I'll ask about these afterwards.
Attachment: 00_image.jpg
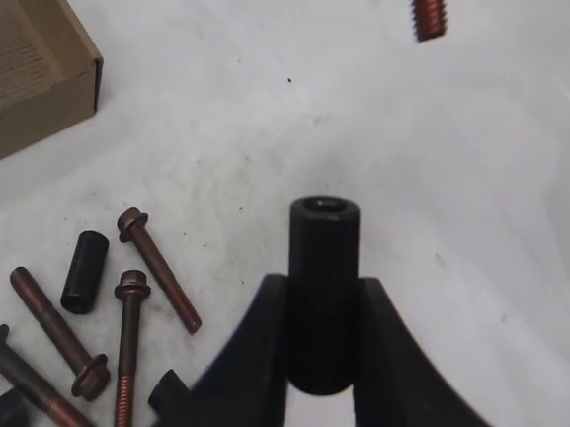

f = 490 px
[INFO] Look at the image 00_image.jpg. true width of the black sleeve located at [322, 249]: 15 mm.
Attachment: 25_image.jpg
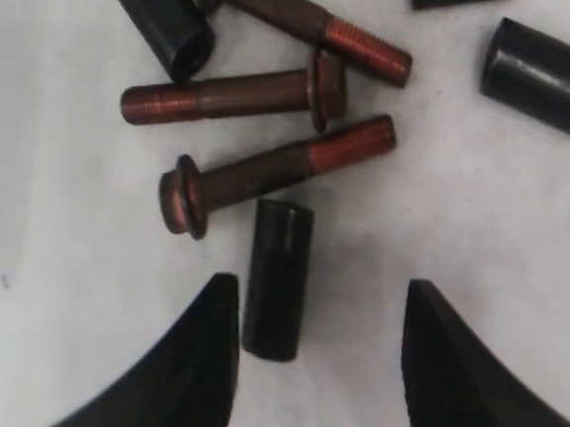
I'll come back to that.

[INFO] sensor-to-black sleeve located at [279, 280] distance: 139 mm.
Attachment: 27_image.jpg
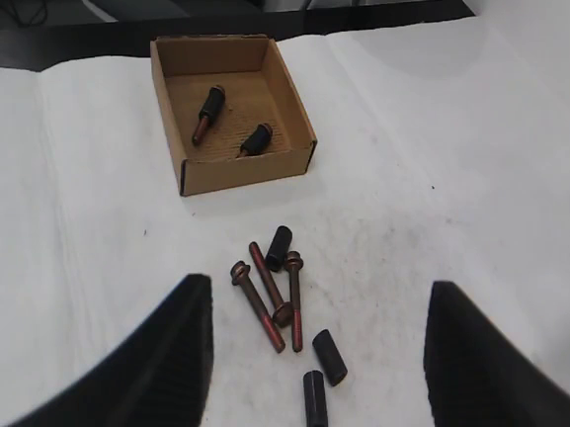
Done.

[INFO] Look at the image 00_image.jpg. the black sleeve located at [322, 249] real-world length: 43 mm.
